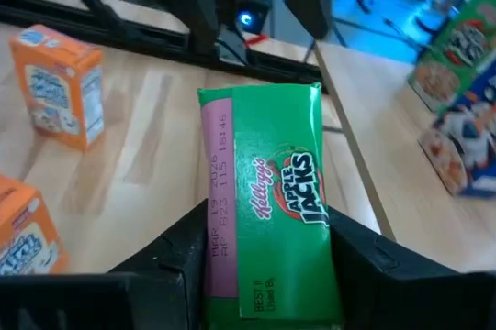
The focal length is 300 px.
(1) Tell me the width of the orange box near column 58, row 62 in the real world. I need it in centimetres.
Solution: Something like 8.2 cm.
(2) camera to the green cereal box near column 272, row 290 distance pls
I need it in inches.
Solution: It's roughly 2.9 in from the lens.
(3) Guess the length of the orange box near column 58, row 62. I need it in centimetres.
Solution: Probably 12.6 cm.
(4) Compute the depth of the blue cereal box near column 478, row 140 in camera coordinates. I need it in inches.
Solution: Its depth is about 9.6 in.
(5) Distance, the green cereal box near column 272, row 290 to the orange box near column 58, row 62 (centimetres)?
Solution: Best guess: 30.9 cm.
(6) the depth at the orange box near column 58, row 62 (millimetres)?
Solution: 286 mm, roughly.
